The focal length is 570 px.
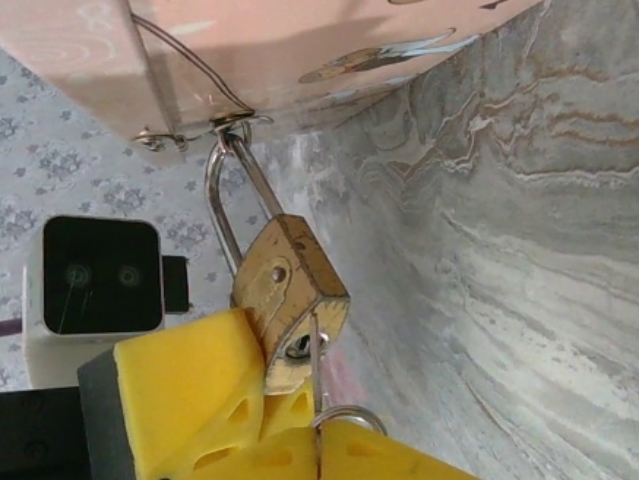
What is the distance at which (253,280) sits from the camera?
128 millimetres

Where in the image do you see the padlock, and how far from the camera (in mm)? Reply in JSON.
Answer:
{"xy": [284, 278], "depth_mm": 118}

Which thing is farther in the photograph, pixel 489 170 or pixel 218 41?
pixel 489 170

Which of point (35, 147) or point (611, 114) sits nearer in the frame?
point (611, 114)

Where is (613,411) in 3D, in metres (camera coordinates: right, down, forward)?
(0.058, 0.034, 0.113)

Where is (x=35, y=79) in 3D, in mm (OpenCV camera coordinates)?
(-344, -194, 682)

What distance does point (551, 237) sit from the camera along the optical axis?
11.9 centimetres

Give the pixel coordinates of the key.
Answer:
(318, 376)

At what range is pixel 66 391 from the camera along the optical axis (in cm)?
15.3

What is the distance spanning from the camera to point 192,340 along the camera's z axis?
12.1cm

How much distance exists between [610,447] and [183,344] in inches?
3.56

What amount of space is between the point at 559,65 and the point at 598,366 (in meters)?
0.06

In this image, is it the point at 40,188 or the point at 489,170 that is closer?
the point at 489,170

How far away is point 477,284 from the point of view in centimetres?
16.0

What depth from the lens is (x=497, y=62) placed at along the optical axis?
0.12 meters

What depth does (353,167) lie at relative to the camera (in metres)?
0.26

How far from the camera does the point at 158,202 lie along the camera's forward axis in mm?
695

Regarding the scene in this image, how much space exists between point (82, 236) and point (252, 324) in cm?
7.9
